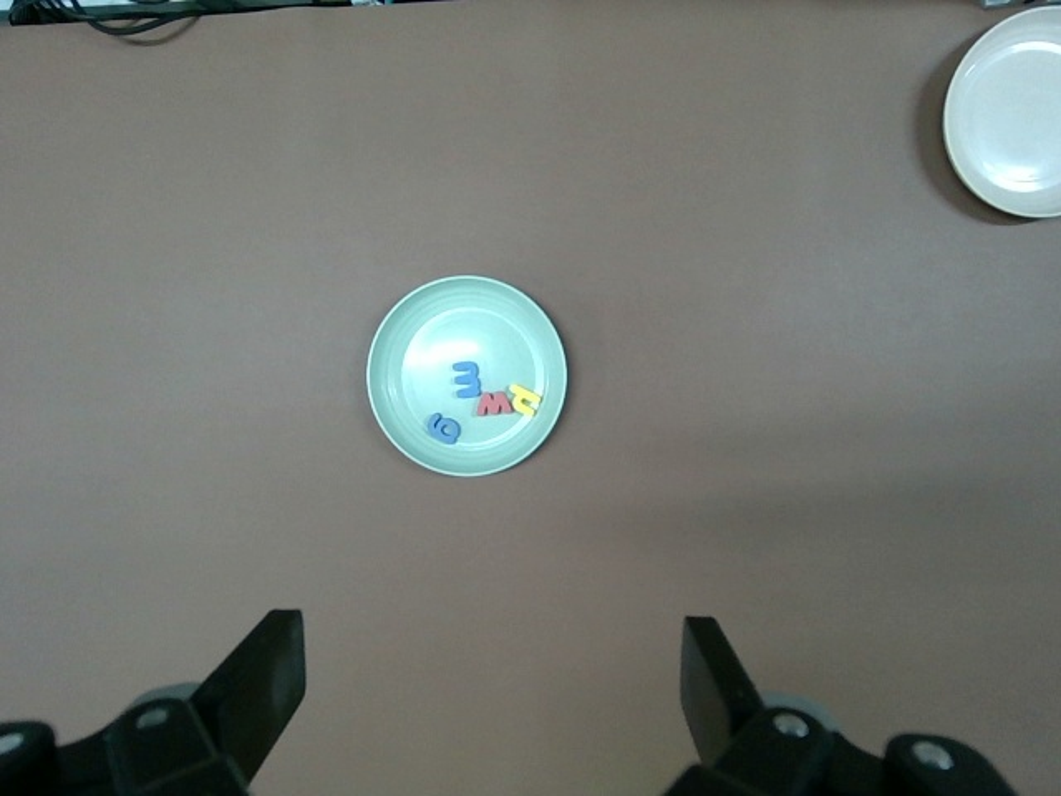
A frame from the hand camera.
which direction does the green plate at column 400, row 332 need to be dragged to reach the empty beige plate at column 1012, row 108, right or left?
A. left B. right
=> B. right
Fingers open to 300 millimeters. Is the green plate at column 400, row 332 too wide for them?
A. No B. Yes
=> A. No
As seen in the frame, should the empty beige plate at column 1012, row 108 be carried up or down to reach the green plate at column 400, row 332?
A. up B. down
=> B. down
